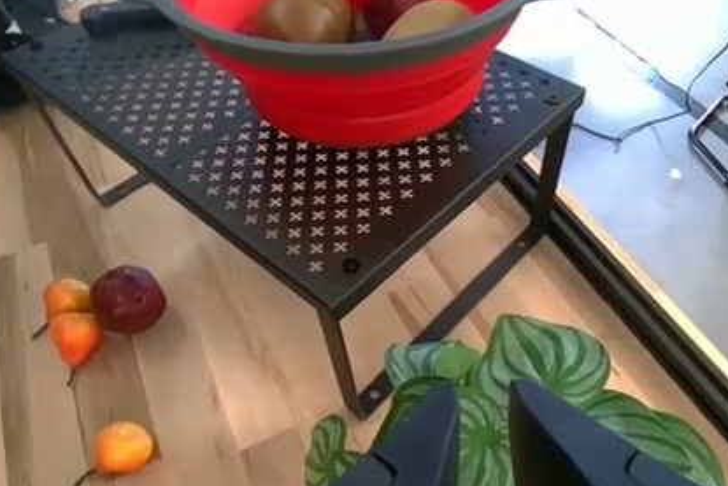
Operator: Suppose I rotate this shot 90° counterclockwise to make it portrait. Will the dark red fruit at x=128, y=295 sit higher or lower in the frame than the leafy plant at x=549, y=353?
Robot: lower
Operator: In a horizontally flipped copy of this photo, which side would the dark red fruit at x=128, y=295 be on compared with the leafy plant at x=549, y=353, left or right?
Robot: right
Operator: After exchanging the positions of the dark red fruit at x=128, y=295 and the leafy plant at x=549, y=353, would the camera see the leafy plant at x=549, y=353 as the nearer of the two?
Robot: no
